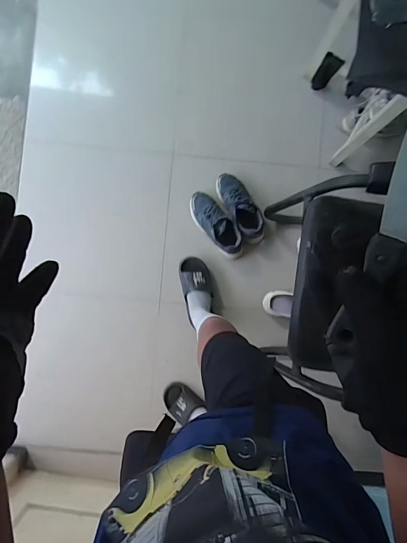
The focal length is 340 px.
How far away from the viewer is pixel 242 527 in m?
0.257

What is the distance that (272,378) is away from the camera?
0.574m

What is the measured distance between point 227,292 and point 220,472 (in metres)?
1.044

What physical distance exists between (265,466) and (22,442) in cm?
121.6

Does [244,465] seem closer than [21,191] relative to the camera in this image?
Yes

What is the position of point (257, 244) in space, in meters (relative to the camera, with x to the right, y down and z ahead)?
(0.214, -0.106, 1.351)

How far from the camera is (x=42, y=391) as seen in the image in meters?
1.267

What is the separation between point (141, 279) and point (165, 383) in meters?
0.412

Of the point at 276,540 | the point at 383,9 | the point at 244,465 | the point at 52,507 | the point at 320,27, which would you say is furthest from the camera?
the point at 320,27

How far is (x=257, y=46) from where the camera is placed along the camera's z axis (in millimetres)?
1346

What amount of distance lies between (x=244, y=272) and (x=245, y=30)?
3.114ft

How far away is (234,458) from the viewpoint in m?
0.372

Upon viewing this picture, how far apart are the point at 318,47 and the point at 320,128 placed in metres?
0.283

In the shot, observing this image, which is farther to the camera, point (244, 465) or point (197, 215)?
point (197, 215)

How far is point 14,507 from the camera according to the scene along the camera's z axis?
1.083 m

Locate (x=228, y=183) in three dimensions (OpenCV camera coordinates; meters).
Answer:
(0.097, -0.341, 1.312)

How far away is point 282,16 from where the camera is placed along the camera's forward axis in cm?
130.1

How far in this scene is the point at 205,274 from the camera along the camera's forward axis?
4.247 feet

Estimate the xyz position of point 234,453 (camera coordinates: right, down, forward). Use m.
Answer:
(0.034, 0.202, 0.376)

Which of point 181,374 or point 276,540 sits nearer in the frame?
point 276,540

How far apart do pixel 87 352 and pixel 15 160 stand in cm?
81.6

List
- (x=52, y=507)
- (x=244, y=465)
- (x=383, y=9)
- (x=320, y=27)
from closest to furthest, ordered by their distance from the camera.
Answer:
(x=244, y=465), (x=383, y=9), (x=52, y=507), (x=320, y=27)

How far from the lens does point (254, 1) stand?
1.307 metres
